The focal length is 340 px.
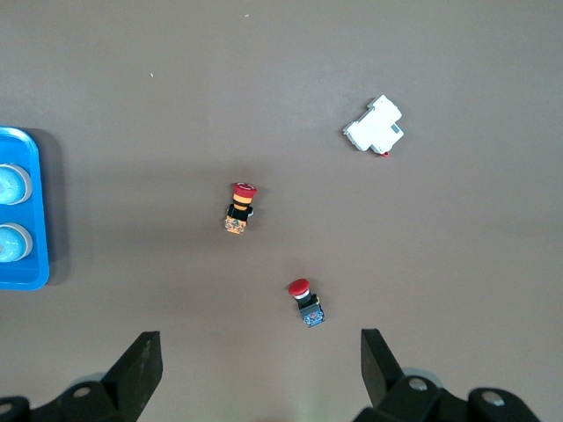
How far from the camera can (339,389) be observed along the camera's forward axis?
0.653 metres

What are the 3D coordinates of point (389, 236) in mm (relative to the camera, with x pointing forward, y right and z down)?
(581, 181, 42)

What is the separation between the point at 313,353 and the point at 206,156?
0.405 meters

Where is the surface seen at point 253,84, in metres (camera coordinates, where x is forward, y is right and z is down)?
(0.519, -0.045, -0.195)

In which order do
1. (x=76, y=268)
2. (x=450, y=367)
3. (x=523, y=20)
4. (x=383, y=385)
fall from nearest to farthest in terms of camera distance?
(x=383, y=385) < (x=523, y=20) < (x=76, y=268) < (x=450, y=367)

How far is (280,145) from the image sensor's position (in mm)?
542

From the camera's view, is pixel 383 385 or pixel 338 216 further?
pixel 338 216

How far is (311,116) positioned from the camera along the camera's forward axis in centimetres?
53.2

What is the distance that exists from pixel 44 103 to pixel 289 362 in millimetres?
600

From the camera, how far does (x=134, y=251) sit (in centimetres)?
57.8

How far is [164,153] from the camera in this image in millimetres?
540

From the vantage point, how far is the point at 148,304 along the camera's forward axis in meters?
0.602

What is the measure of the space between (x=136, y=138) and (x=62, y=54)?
0.518 feet

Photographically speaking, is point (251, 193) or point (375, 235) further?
point (375, 235)

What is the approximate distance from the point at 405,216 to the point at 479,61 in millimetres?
263

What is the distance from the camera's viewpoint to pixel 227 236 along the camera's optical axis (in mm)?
575

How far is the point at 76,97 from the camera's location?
517mm

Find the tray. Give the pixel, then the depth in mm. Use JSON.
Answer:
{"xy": [26, 278], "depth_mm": 562}
